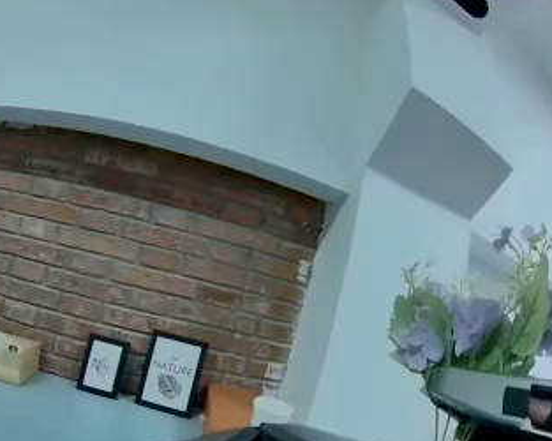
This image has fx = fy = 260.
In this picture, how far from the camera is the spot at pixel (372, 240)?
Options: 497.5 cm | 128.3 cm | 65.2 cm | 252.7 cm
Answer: 65.2 cm
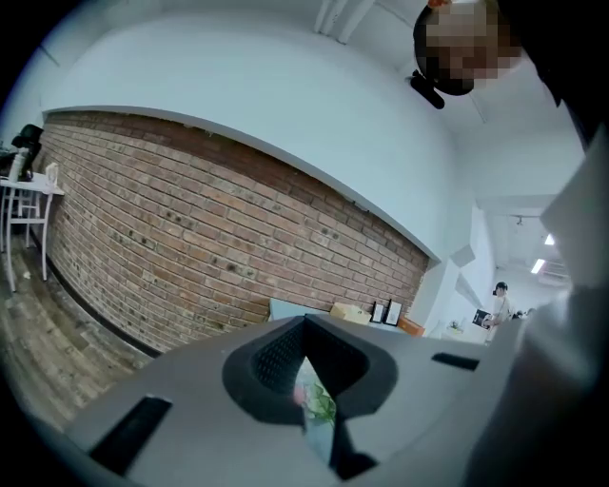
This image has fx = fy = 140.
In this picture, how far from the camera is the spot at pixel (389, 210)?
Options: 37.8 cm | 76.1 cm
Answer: 76.1 cm
